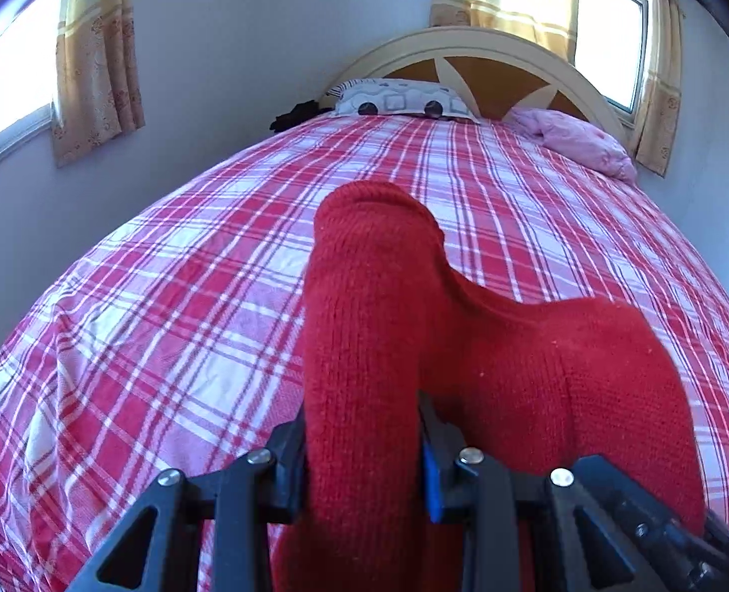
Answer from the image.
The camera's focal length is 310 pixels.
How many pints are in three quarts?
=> There are six pints in three quarts.
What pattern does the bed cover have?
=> It has a checked pattern of crossing light and dark lines.
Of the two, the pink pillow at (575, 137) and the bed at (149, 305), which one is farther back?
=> Farther: the pink pillow
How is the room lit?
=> By daylight from the windows.
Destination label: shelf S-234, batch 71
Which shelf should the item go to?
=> The item should go to shelf S-234.
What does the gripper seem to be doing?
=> It seems to be handling a piece of red fabric above a bed.
